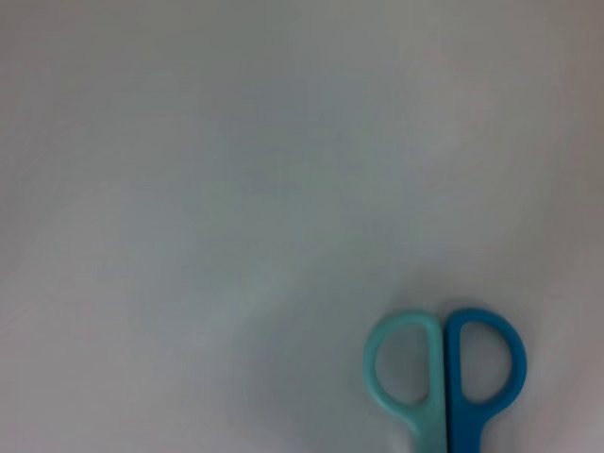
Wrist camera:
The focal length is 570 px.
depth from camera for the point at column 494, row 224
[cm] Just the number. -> 19.3
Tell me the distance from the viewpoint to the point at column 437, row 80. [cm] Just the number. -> 19.8
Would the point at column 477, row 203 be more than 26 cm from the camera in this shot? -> Nope.
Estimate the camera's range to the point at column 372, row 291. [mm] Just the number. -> 192
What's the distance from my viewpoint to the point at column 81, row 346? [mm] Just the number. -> 192
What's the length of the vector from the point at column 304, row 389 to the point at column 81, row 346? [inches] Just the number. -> 3.0
